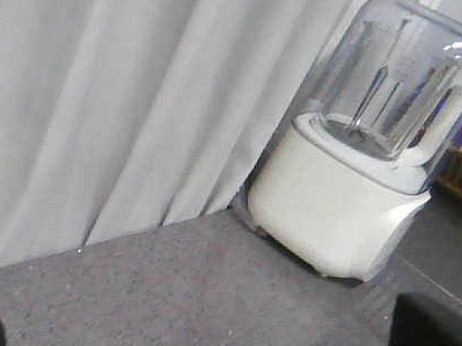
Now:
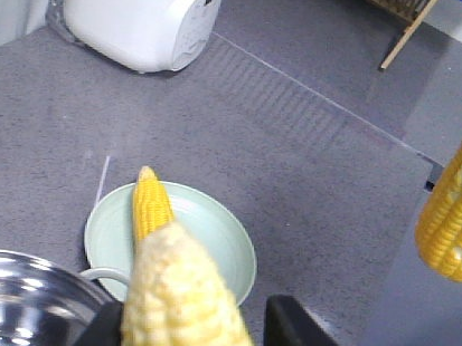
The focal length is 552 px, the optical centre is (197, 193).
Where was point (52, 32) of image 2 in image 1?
[233, 217]
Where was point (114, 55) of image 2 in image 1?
[302, 251]
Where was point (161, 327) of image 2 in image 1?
moved
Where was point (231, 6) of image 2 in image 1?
hidden
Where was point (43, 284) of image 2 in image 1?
out of view
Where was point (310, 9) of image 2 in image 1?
out of view
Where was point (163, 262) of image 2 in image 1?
moved
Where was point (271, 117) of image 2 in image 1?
out of view
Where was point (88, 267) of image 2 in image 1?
out of view
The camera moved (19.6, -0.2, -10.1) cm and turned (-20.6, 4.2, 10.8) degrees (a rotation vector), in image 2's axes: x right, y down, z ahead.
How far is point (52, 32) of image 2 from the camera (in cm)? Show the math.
Same point in image 1: (233, 217)
Lens distortion: small
Without the rotation = (233, 217) rotated by (20.6, -4.2, -10.8) degrees = (178, 10)
Shift in x = 178 - 52 = 126 px
Pixels from centre = 178 - 197 = -19 px
Depth = (focal length * move right - pixels from centre * move ahead) / shift = (552 * 19.6 - (-19) * (-10.1)) / 126 = (10819.2 - 191.9) / 126 = 10627.3 / 126 = 84.3 cm
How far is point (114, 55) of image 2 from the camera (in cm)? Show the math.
Same point in image 1: (302, 251)
Lens distortion: small
Without the rotation = (302, 251) rotated by (20.6, -4.2, -10.8) degrees = (253, 33)
Shift in x = 253 - 114 = 139 px
Pixels from centre = 253 - 197 = 56 px
Depth = (focal length * move right - pixels from centre * move ahead) / shift = (552 * 19.6 - 56 * (-10.1)) / 139 = (10819.2 - (-565.6)) / 139 = 11384.8 / 139 = 81.9 cm
